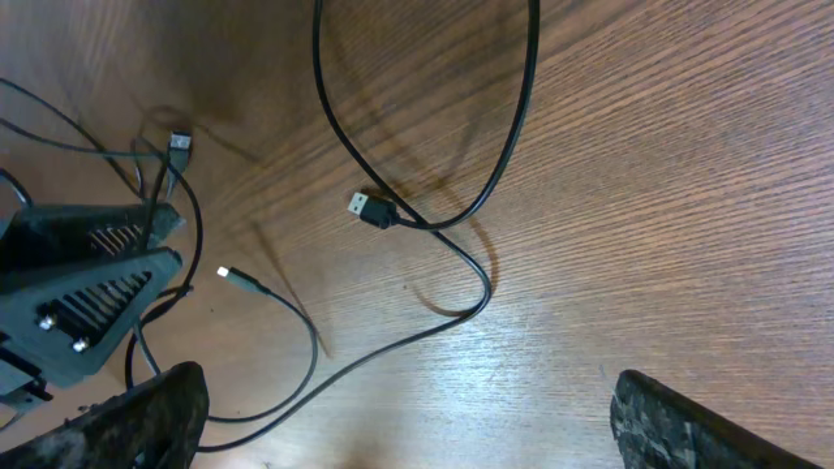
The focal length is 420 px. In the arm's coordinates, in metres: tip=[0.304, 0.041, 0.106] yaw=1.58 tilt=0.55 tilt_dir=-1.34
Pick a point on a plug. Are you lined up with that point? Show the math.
Plug: at (374, 209)
Going straight down, the gripper lands at: (555, 194)
Gap right in the image ≈ -0.091 m
Gap up in the image ≈ -0.030 m
Image right, in the arm's axes = (cos(yaw), sin(yaw)) = (cos(1.58), sin(1.58)) = (-0.009, 1.000)
Image up, in the arm's axes = (-sin(yaw), cos(yaw)) = (-1.000, -0.009)
Move = gap right × image right + gap up × image up = -0.091 × (-0.009, 1.000) + (-0.030) × (-1.000, -0.009) = (0.031, -0.091) m
Goal = tip + move = (0.304, 0.041) + (0.031, -0.091) = (0.335, -0.050) m
Distance to move = √(0.031² + (-0.091)²) = 0.096 m
Lined up (within 0.02 m)? 0.096 ≥ 0.02, so no
